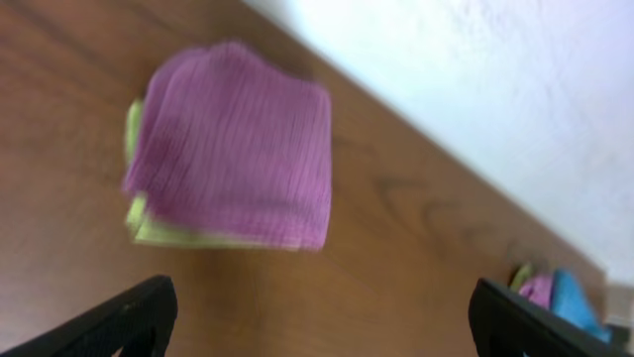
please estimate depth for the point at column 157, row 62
26.5 cm

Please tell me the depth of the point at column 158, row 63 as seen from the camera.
26.5 cm

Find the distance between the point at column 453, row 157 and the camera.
49.6 cm

